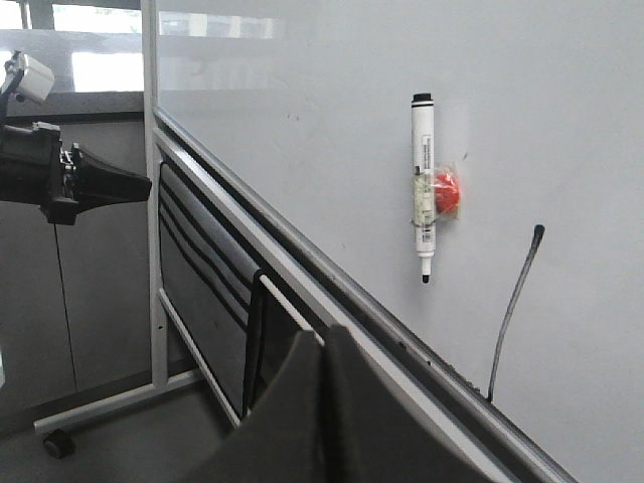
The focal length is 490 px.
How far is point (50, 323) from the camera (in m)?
1.051
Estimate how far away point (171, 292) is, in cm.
100.6
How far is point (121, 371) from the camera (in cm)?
120.6
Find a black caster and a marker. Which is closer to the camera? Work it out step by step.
Black caster: pixel (58, 445), depth ~ 115.2 cm
Marker: pixel (421, 103), depth ~ 34.6 cm
Comparison: 34.6 < 115.2
Closer to the camera: marker
